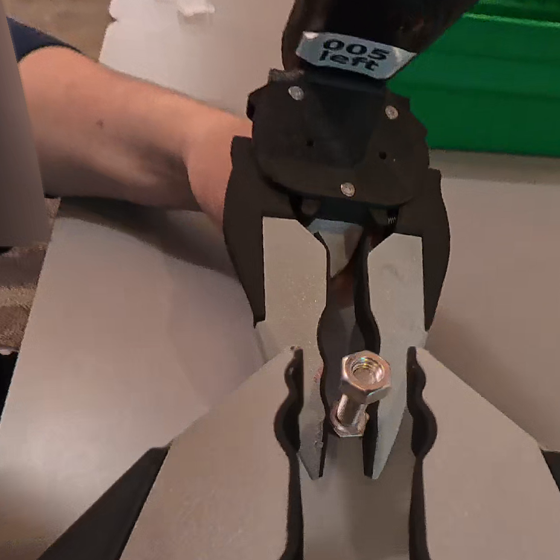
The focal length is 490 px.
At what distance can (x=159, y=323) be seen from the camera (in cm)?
30.6

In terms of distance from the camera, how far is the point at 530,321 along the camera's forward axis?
0.997ft

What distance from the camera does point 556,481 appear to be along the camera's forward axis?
0.074 m

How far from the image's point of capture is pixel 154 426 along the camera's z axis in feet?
0.833

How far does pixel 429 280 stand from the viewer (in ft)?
0.666

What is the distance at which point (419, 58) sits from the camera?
39.5 cm

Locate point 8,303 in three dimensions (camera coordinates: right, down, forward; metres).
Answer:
(-0.671, 0.086, 1.378)

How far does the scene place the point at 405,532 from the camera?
20.5 cm

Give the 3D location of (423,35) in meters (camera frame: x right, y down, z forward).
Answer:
(0.049, -0.077, 0.178)

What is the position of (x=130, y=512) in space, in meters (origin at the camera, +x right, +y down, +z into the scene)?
(-0.025, 0.038, 0.078)

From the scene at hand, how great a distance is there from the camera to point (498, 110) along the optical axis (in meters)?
0.419

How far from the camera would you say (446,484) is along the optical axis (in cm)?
7.6
